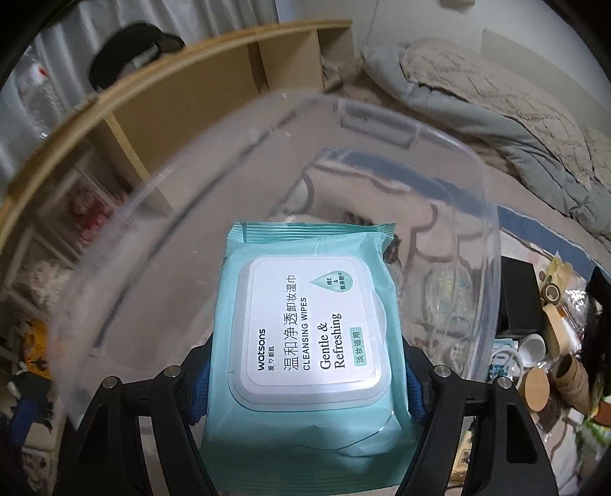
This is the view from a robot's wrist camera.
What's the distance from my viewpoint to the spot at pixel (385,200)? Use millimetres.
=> 388mm.
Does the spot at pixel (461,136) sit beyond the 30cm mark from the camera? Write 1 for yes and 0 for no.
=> 1
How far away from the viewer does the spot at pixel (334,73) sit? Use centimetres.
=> It's about 75.6cm away.
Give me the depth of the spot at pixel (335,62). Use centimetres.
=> Roughly 78.6cm.
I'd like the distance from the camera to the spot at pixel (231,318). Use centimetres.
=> 9.3cm or so.
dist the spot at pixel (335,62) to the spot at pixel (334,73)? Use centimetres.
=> Straight line: 12.8cm.
